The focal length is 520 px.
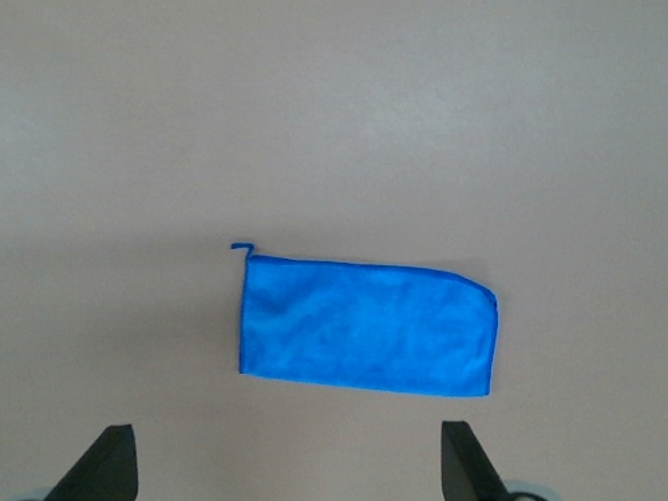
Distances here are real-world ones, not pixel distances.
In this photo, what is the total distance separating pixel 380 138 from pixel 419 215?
96 millimetres

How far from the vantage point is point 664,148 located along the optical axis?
56.9cm

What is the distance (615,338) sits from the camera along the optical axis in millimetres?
607

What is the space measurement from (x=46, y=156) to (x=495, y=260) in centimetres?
52.4

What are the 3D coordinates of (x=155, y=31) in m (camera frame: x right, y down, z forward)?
(-0.193, -0.237, 0.551)

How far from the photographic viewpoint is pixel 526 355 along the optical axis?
61.3 cm

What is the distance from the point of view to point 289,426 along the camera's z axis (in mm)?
631

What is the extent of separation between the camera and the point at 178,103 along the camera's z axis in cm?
56.5

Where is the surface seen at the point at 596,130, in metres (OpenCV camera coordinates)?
(0.287, -0.131, 0.567)

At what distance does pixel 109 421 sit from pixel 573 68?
0.673 meters

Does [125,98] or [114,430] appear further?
[125,98]

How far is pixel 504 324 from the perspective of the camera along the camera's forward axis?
0.607 meters

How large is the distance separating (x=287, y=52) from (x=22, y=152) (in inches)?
12.62

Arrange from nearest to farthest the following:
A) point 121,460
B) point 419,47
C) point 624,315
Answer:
point 121,460
point 419,47
point 624,315

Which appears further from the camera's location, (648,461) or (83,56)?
(648,461)

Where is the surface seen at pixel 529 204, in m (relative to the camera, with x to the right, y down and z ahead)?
(0.218, -0.052, 0.581)

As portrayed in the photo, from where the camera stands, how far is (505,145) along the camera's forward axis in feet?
1.871

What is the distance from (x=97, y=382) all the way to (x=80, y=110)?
0.321 m

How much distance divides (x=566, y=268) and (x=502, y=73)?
231 mm

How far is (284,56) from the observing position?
1.822 ft

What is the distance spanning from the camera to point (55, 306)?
0.605 metres

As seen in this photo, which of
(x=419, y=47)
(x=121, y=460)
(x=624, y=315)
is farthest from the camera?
(x=624, y=315)

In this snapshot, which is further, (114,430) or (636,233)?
(636,233)
